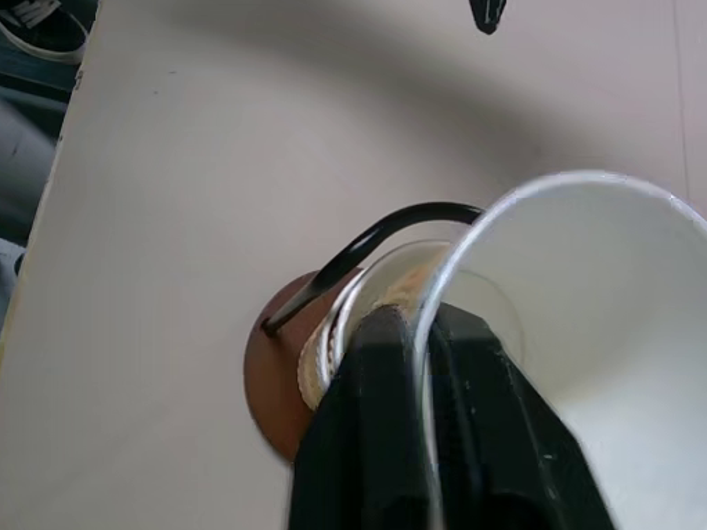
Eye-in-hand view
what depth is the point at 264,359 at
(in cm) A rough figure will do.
26 cm
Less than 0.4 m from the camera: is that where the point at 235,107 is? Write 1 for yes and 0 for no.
1
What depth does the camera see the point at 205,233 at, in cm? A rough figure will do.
27 cm
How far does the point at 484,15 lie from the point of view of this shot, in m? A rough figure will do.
0.12 m
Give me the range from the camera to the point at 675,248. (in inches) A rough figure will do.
3 in
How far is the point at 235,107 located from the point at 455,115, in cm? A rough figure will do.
13 cm
